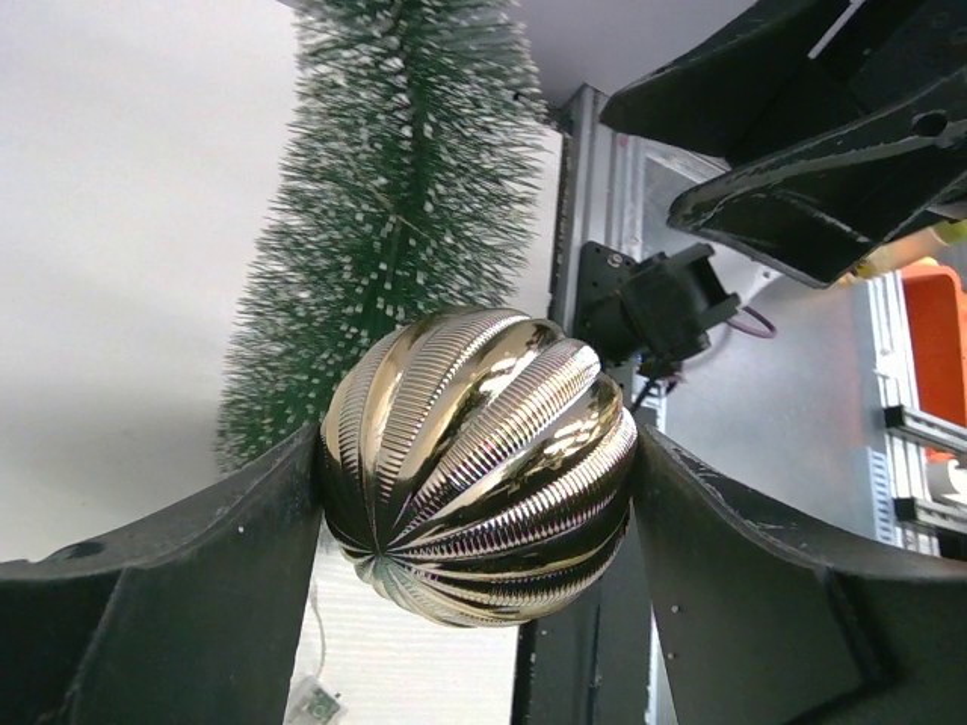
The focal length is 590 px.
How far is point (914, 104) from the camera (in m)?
0.187
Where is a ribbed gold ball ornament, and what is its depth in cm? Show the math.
Position in the image: (478, 434)
Edge pixels: (478, 310), (478, 624)
Apparent size = 624 - 310 = 314 px
Physical size ≈ 6.8 cm
Distance = focal length × physical size / apparent size = 590 × 6.8 / 314 = 12.8 cm
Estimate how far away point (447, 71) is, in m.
0.170
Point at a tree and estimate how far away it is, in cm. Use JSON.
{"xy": [398, 222], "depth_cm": 19.1}
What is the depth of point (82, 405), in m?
0.388
